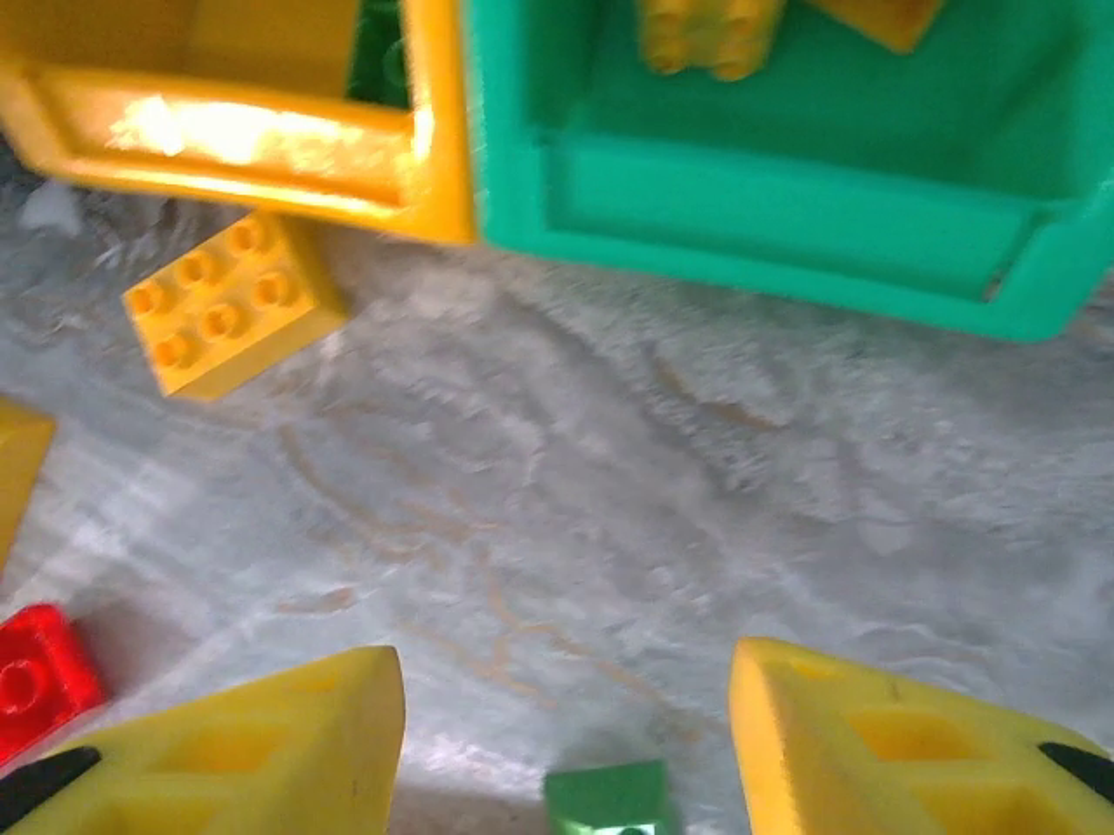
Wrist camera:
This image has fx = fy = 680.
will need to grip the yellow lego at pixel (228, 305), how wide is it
0.036 meters.
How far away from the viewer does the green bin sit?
0.127 meters.
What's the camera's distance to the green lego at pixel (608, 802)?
0.159 meters.
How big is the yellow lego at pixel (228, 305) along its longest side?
0.052 meters.
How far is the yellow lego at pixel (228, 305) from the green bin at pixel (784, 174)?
0.136 meters.
